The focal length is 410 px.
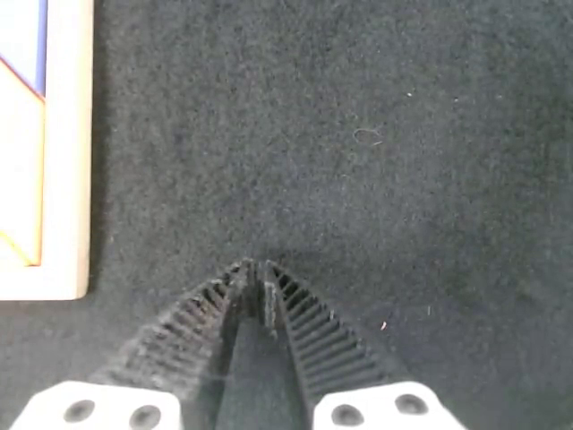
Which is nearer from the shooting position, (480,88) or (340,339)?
(340,339)

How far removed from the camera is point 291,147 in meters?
0.14

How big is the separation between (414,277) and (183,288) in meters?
0.08

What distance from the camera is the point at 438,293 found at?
0.468 ft

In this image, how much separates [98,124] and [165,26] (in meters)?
0.04

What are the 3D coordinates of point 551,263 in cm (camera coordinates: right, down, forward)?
(9.6, 1.9, 14.4)

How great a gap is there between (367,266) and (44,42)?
130mm

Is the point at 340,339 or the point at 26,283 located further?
the point at 26,283

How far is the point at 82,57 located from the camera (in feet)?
0.45

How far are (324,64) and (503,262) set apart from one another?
94mm

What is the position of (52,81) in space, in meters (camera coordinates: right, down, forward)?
(-0.074, -0.041, 0.132)

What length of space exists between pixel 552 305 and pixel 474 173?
0.178 feet

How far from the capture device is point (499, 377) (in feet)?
0.47

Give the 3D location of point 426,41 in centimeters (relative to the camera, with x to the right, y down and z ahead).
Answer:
(5.0, -5.8, 14.1)

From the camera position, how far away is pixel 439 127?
143mm

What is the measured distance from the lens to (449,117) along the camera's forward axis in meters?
0.14

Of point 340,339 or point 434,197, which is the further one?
point 434,197

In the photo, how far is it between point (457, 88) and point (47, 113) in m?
0.14

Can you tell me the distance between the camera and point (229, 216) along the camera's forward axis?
14.1 cm

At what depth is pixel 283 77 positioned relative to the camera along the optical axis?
0.467 feet

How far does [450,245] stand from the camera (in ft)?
0.47
